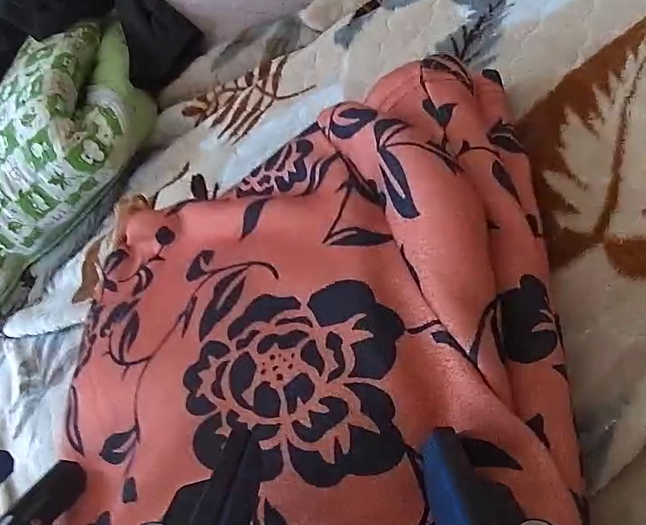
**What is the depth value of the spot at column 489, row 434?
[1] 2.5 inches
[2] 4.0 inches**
2

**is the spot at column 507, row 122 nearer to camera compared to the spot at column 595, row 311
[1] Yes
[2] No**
2

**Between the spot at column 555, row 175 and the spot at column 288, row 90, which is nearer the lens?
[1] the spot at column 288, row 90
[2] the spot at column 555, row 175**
2

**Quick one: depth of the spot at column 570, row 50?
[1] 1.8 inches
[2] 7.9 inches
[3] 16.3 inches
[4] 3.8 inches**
2

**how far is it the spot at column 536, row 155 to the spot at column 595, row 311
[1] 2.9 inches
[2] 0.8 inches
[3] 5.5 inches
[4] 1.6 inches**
1

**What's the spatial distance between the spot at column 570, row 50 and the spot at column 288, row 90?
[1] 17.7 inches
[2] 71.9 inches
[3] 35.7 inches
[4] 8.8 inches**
4

